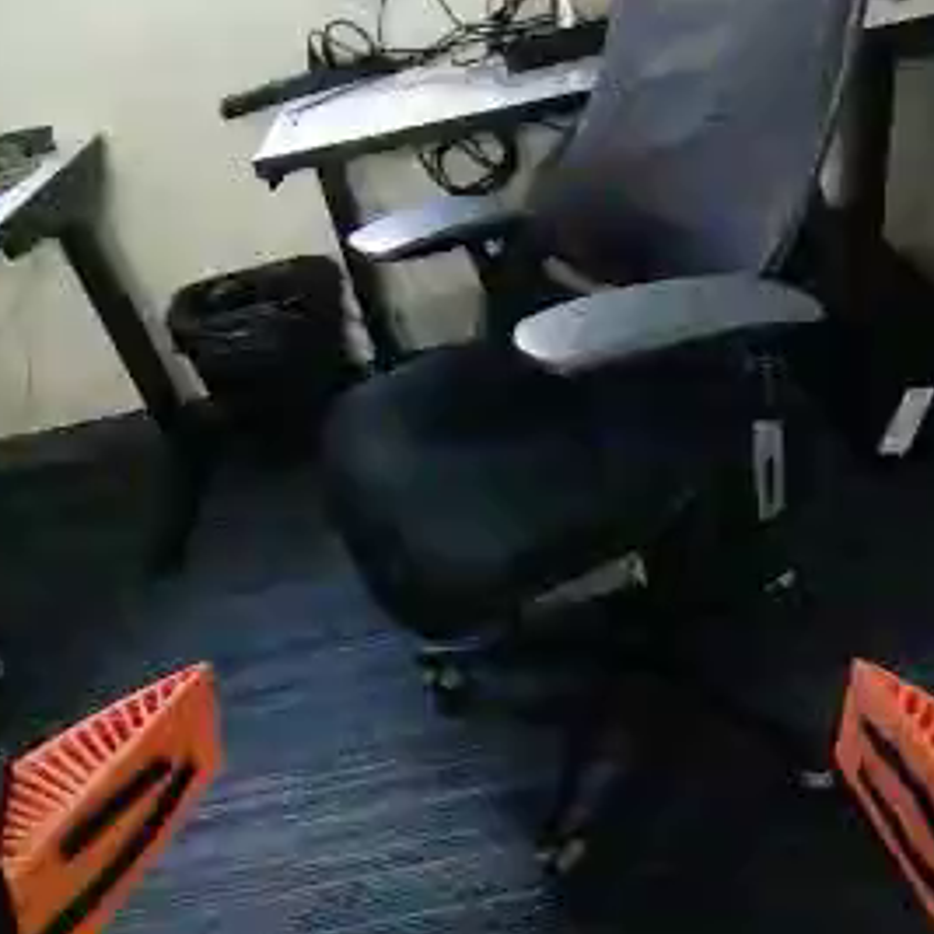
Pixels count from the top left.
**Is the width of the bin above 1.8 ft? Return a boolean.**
false

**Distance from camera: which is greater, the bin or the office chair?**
bin

